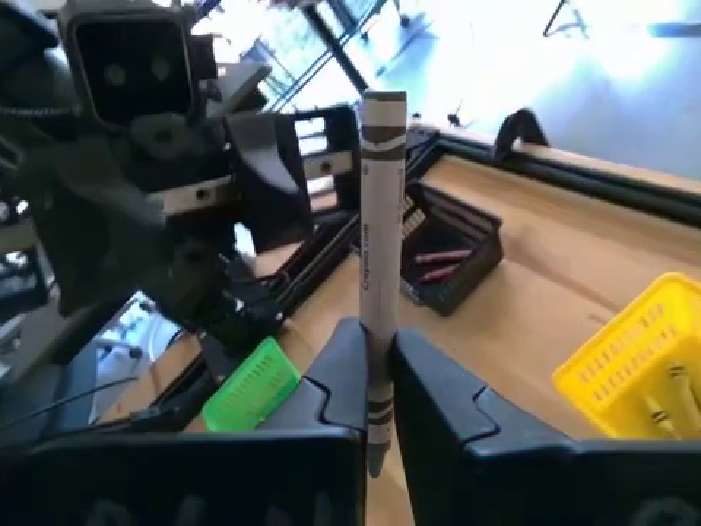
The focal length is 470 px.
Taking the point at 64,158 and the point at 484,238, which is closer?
the point at 64,158

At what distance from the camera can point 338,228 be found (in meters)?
0.66

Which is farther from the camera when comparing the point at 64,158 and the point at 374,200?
the point at 64,158

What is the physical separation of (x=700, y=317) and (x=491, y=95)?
81.45 inches

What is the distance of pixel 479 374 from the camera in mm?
422

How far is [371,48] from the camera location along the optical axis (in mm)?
3346

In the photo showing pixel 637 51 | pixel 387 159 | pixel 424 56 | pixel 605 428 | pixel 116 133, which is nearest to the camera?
pixel 387 159

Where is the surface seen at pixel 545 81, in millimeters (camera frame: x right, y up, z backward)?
(830, 775, -2021)

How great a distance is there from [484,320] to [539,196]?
0.15m

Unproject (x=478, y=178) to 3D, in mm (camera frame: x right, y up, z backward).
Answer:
(156, 103, -581)

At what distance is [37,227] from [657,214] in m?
0.45

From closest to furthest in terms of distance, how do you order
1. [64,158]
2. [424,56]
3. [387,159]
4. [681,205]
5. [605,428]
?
1. [387,159]
2. [64,158]
3. [605,428]
4. [681,205]
5. [424,56]

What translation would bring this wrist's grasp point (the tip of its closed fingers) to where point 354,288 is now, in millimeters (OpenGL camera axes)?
(-4, -13, -481)

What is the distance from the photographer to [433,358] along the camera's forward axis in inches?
3.37

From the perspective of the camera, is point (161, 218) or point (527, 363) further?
point (527, 363)

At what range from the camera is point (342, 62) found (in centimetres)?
265.6

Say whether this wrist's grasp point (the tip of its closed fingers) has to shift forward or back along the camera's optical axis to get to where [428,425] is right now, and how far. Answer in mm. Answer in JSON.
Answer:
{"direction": "back", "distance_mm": 37}

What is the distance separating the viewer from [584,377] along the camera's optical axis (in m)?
0.33

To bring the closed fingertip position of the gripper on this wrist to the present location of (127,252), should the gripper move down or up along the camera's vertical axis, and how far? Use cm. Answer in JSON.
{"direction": "up", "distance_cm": 2.2}

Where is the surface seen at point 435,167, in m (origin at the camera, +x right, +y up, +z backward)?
(0.115, 0.129, -0.642)

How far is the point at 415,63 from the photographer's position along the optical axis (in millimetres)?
2846

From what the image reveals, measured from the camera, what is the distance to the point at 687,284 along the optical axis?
30.9cm

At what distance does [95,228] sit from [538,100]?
2117 mm

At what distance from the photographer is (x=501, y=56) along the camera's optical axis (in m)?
2.34

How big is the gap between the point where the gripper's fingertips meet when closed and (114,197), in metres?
0.10

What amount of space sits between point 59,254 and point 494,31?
2.81 metres

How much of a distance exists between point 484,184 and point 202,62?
42.2cm
